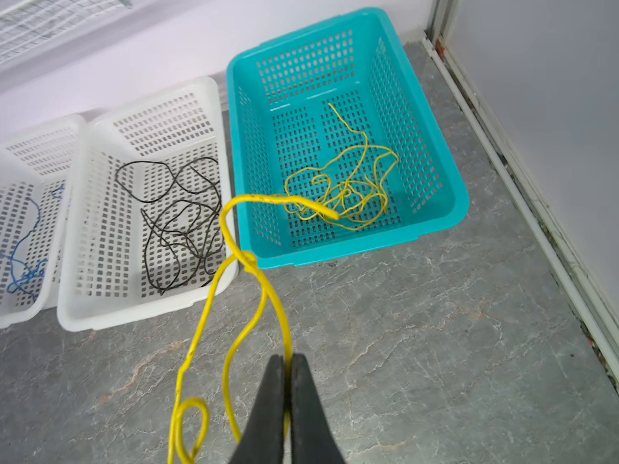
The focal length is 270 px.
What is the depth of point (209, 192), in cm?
48.7
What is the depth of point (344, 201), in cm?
42.3
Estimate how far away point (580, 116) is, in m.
0.32
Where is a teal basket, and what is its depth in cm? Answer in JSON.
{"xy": [340, 62], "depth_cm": 46.8}
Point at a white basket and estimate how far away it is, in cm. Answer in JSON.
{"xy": [167, 128], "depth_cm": 50.9}
